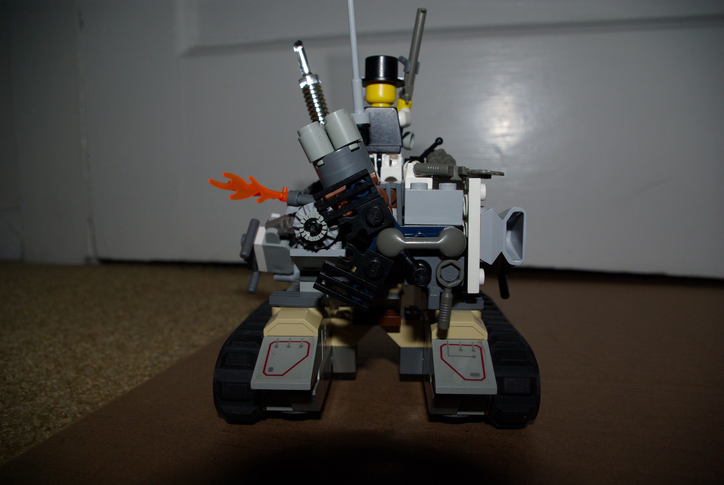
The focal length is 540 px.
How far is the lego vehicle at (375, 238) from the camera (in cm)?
19.5
